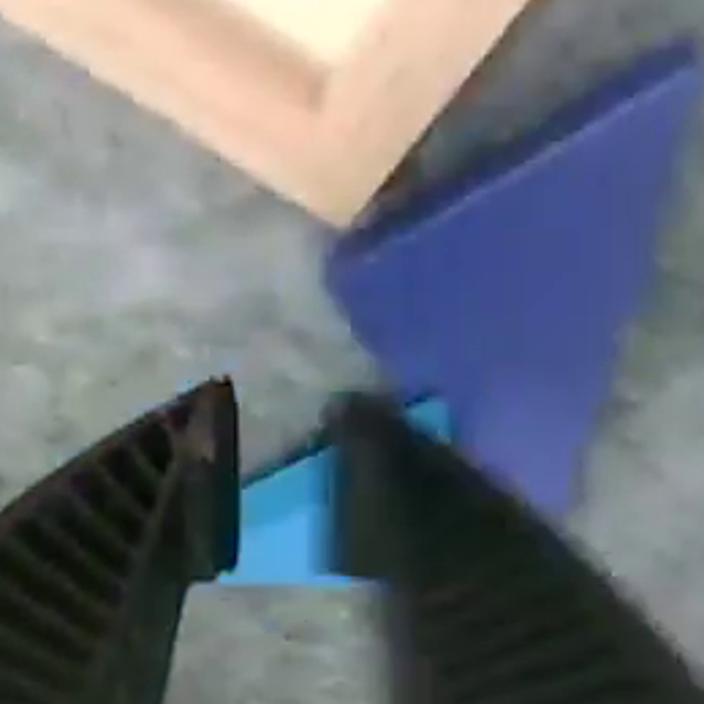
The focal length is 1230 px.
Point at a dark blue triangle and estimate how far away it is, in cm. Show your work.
Location: (525, 270)
Endpoints: (403, 203), (645, 286)
Size in the image = sqrt((645 - 403)**2 + (286 - 203)**2) = 256 px
Physical size ~ 2.7 cm
Distance = focal length * physical size / size in the image = 1230 * 2.7 / 256 = 13.0 cm
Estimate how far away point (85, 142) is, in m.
0.14
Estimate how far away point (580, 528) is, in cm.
15.8
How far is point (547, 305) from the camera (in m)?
0.13
